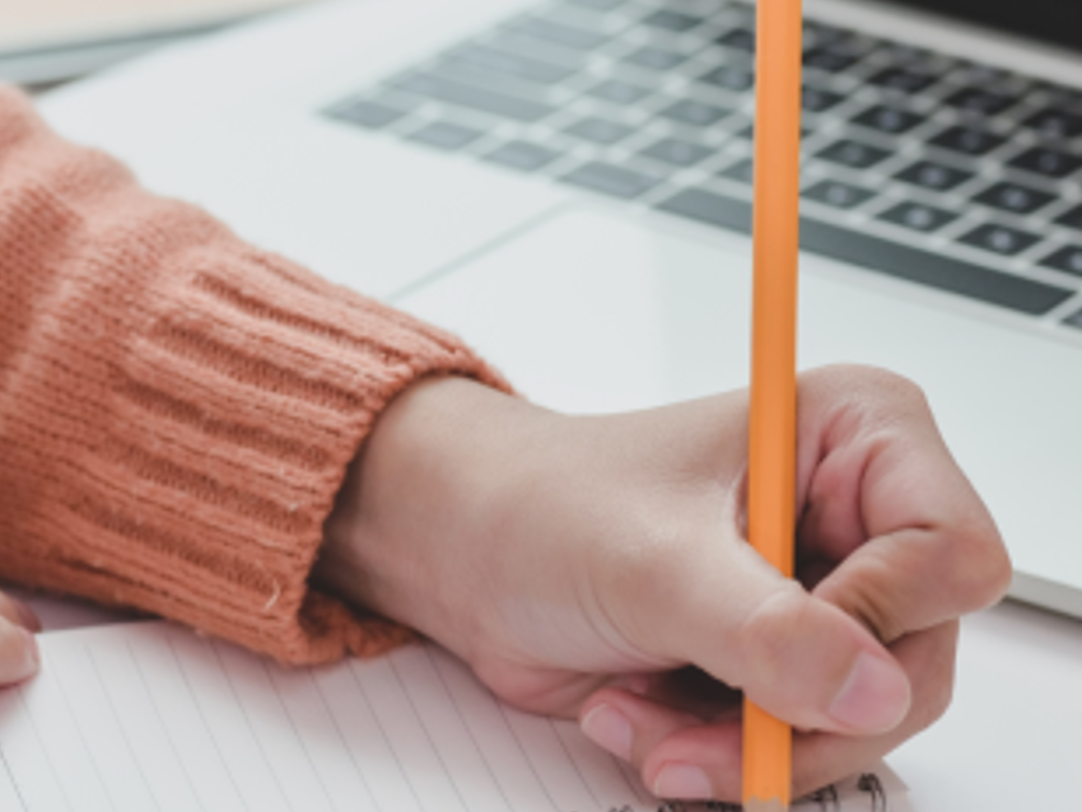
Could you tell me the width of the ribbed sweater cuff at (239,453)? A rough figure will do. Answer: 0.08 metres
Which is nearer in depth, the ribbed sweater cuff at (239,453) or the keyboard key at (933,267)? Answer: The ribbed sweater cuff
